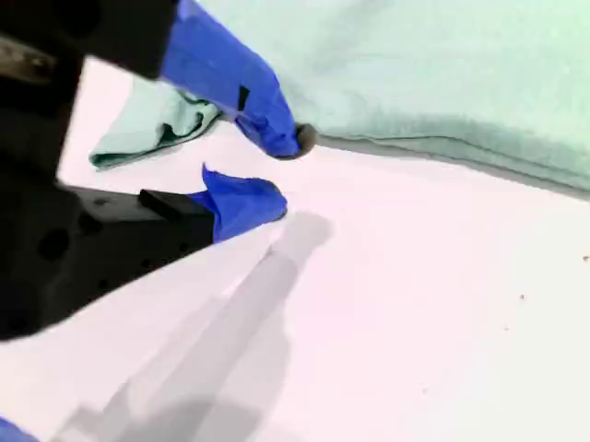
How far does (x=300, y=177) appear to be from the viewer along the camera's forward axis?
153 millimetres

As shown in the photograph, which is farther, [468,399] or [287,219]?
[287,219]

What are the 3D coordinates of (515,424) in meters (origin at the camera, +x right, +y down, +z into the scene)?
(0.048, 0.044, 0.080)

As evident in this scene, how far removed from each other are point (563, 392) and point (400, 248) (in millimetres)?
54

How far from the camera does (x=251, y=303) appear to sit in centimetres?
12.7

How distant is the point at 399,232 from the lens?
119mm

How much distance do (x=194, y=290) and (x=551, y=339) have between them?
115mm

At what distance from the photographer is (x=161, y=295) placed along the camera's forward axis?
5.80 inches

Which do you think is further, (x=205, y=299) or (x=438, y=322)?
(x=205, y=299)

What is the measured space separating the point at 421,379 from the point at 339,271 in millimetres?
41

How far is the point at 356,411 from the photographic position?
94 millimetres

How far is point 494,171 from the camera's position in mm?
118

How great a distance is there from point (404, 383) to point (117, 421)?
9.7 centimetres

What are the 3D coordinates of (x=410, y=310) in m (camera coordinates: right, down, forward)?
(0.032, 0.024, 0.103)

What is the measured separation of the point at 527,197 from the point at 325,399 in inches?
3.30

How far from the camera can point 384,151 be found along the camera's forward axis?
5.57 inches

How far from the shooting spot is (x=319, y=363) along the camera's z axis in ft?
0.347

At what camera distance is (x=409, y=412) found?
0.089 metres

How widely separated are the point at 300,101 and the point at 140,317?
4.55 inches

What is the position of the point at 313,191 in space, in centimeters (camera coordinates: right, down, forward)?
(0.6, -1.4, 14.5)

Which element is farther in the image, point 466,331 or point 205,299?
point 205,299
